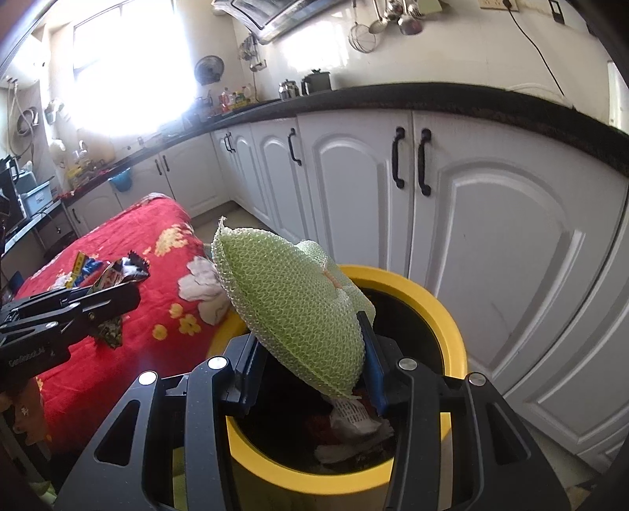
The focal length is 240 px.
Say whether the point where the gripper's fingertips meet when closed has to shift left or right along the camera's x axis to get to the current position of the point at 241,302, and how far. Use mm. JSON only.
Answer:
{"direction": "left", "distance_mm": 26}

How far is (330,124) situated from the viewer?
52.9 centimetres

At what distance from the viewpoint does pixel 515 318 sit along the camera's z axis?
32.4cm

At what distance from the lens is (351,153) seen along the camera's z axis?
527 mm

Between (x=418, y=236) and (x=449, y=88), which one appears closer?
(x=449, y=88)

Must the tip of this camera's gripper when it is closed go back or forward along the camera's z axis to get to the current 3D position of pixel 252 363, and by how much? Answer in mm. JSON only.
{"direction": "back", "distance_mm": 48}

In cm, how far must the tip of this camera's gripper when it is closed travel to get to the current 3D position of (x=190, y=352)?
17.4

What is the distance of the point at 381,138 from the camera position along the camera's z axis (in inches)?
16.99

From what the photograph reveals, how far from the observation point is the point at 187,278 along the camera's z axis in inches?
10.47

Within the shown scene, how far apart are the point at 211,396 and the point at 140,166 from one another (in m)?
1.831

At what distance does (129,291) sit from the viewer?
0.398 ft

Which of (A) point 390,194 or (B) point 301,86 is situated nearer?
(A) point 390,194

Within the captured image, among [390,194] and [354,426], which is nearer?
[354,426]

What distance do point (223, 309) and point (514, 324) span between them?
1.642 ft

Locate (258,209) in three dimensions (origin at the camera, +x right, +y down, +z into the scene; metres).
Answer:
(-0.308, -0.280, 1.343)

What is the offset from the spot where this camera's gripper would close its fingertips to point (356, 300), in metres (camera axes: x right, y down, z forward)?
(0.023, -0.013, 0.001)

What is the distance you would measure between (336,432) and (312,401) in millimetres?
91

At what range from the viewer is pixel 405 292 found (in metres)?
0.272

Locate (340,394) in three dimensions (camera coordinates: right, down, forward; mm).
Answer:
(10, 49, 77)

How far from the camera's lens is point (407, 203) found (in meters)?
0.465

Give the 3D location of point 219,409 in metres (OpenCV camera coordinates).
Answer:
(-0.028, 0.046, 0.059)

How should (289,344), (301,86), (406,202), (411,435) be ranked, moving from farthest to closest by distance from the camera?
1. (301,86)
2. (406,202)
3. (289,344)
4. (411,435)

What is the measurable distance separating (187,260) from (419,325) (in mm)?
306

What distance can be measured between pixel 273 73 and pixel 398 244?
171.9cm

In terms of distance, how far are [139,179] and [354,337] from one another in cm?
183.4

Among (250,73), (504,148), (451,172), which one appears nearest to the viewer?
(504,148)

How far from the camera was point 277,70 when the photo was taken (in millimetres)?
1377
